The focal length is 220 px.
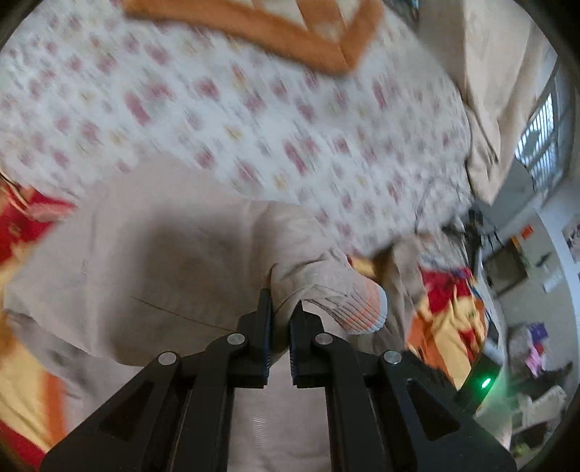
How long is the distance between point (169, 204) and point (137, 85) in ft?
0.64

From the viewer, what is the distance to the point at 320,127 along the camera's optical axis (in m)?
0.34

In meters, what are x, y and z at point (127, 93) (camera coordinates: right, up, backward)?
(-0.210, 0.199, -0.206)

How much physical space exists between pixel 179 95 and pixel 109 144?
0.12m

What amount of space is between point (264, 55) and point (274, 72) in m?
0.03

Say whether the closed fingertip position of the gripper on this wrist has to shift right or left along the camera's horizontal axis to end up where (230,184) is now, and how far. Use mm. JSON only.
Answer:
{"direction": "left", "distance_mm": 70}

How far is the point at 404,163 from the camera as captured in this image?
0.43 m

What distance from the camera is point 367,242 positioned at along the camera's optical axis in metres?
0.46

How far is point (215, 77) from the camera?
0.24 meters

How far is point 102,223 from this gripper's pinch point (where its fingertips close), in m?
0.18

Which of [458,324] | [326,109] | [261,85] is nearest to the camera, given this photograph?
[261,85]

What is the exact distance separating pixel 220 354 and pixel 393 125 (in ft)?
1.54

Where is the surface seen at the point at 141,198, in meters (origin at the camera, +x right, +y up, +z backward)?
(-0.144, 0.041, -0.200)

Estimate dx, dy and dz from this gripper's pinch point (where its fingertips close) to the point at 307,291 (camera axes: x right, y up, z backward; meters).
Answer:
(0.013, 0.010, 0.032)

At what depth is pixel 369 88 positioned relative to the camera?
0.30 m

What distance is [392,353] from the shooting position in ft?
0.21

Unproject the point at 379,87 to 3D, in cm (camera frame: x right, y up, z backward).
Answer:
(18.0, 27.0, -30.6)

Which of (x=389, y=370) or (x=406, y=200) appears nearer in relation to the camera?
(x=389, y=370)

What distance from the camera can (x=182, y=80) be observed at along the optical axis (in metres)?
0.23

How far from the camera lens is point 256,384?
0.07 meters

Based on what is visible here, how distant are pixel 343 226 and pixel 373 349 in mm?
225

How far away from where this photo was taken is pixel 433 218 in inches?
20.27

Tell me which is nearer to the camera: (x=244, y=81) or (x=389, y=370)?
(x=389, y=370)

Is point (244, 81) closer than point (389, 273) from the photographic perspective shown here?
Yes

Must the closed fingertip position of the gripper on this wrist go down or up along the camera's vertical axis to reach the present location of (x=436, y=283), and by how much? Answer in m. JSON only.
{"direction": "down", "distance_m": 0.076}

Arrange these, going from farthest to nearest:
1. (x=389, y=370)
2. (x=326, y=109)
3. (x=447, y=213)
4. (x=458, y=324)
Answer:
(x=447, y=213) → (x=458, y=324) → (x=326, y=109) → (x=389, y=370)

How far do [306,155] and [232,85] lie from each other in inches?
6.30
